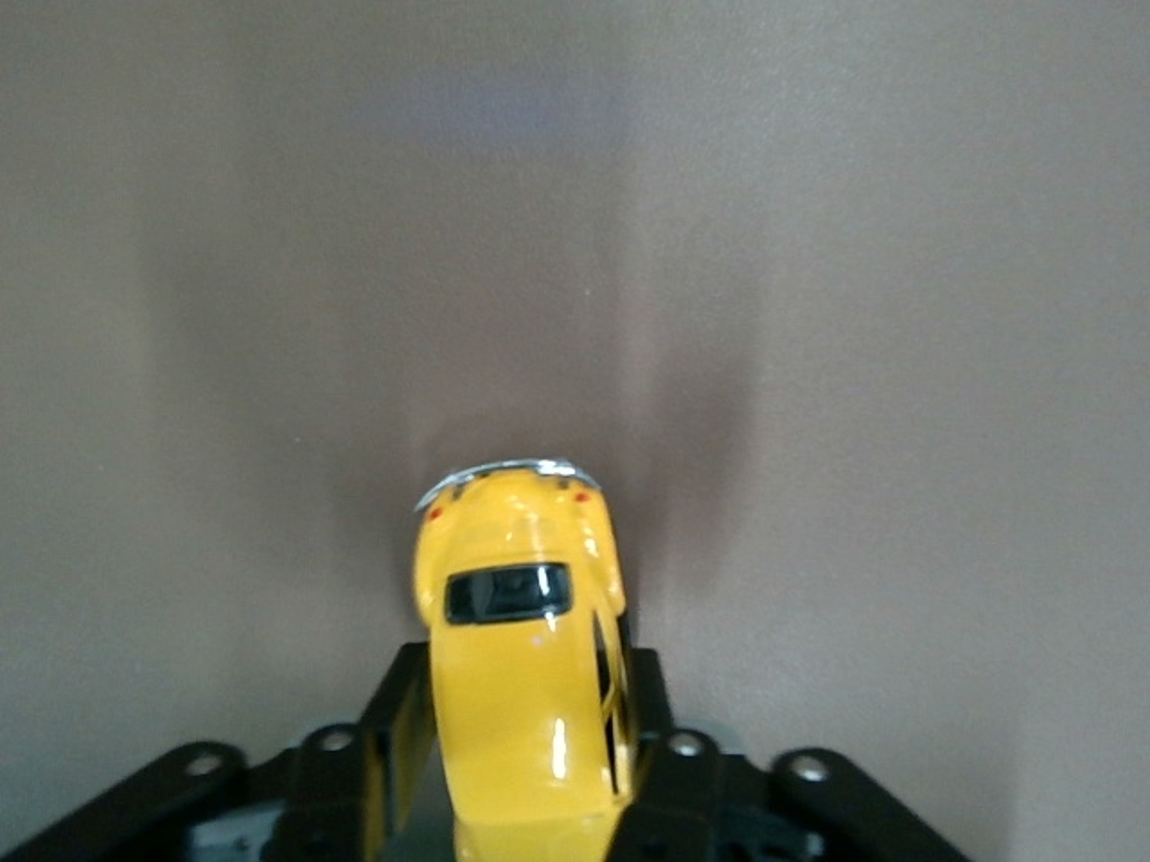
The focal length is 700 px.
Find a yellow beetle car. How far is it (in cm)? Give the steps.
Pixel: (521, 602)
Opposite edges: (432, 679), (621, 649)
Span in pixels = √((621 − 432)² + (679 − 649)²) = 191 px
True span ≈ 3.9 cm
Distance = focal length × true span / span in pixels = 700 × 3.9 / 191 = 14.3 cm
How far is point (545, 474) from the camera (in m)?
0.154
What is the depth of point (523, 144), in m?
0.153
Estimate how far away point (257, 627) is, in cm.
17.3
